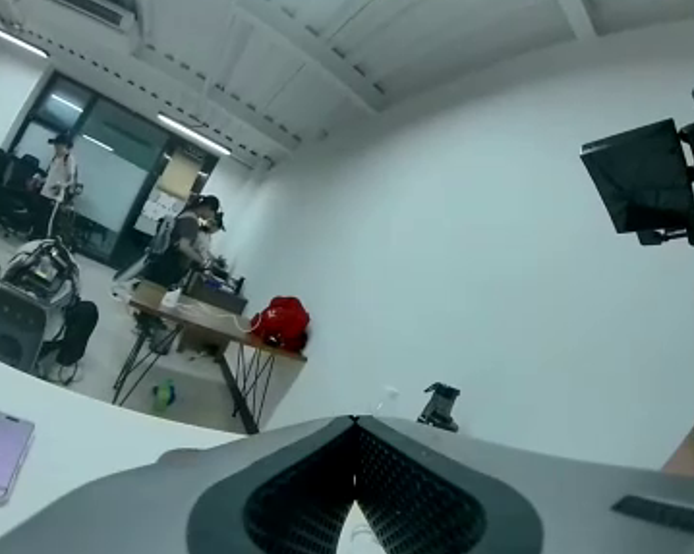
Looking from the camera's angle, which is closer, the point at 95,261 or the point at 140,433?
the point at 140,433

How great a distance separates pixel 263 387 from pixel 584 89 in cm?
247.4

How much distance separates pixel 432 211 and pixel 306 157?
2419 mm

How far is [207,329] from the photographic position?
4.469 feet

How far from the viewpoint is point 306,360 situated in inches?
66.26

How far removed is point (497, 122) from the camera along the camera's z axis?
1.260 meters

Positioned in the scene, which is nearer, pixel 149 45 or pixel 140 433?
pixel 140 433

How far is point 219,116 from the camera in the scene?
377.1 cm

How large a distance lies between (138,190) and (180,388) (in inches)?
136.93

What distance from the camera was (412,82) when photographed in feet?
6.602

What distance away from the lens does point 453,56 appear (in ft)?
5.325

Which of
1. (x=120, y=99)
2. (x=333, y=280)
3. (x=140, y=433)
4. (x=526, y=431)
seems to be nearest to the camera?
(x=140, y=433)

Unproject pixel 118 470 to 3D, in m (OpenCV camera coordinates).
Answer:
(-0.339, 0.286, 0.323)

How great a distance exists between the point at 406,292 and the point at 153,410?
5.620 feet

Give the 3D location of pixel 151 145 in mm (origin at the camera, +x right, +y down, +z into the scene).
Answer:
(-3020, -2033, 3830)

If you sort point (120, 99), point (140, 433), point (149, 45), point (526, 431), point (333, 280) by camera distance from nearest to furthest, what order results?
point (140, 433)
point (526, 431)
point (333, 280)
point (149, 45)
point (120, 99)

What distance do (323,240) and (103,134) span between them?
4.197 meters

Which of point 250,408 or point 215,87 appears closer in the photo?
point 250,408

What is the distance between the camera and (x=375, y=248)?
5.294 feet

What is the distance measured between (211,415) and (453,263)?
186.5cm

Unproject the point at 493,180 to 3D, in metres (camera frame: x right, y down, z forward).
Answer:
(0.640, -0.424, 1.161)

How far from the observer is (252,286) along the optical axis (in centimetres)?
292.3

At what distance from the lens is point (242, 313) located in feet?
9.397
